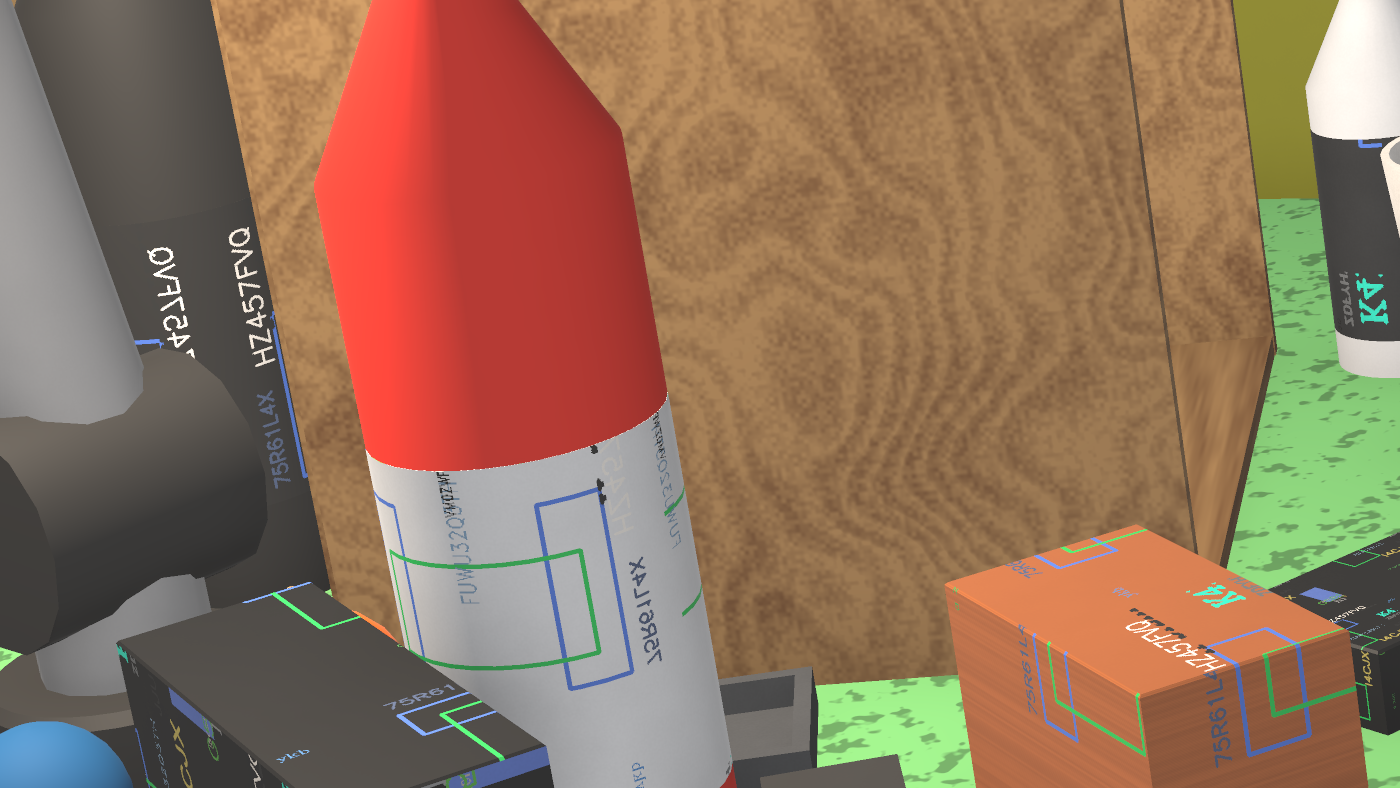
Say the depth of the surface at (90,342). Give it in metres. No need to be exact. Number only.
1.3
Depth to the surface at (714,559), please. Give it in metres. No need to be exact. Number only.
1.3
camera to the surface at (541,374) distance pls
Give it in metres. No need to be exact. Number only.
1.1
If I drew a straight line from the surface at (1040,338) to the surface at (90,342), how long would it be, in metres? No need to be exact. Number only.
0.3
Roughly how far is the surface at (174,703) from the surface at (227,471) in the actual scene, in metres? No need to be exact. Number only.
0.2
